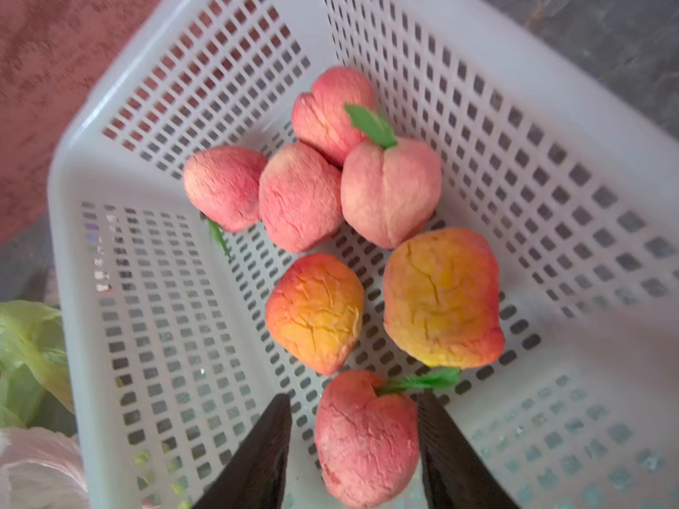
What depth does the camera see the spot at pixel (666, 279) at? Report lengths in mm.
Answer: 89 millimetres
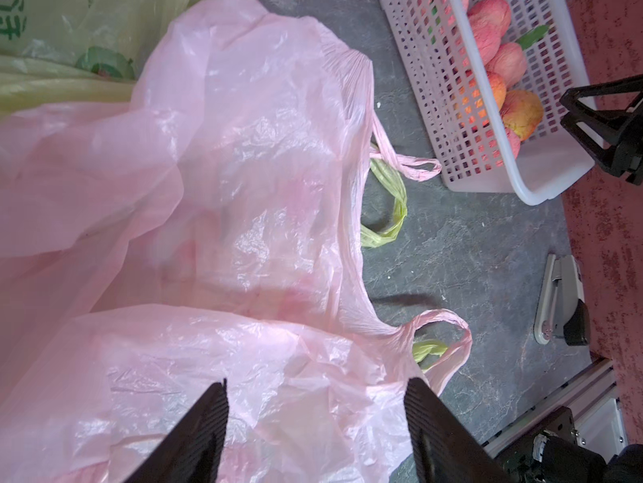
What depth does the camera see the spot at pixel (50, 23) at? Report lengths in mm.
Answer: 167 millimetres
